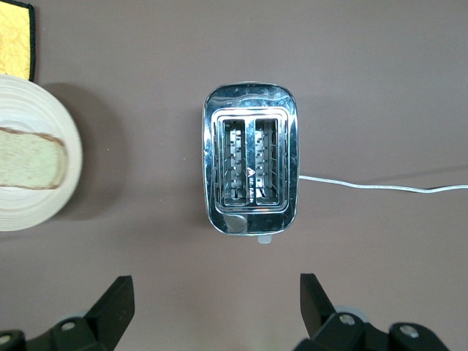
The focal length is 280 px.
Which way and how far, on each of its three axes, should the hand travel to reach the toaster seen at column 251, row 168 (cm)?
Travel 4.0 cm to the right, 3.8 cm up and 30.6 cm forward.
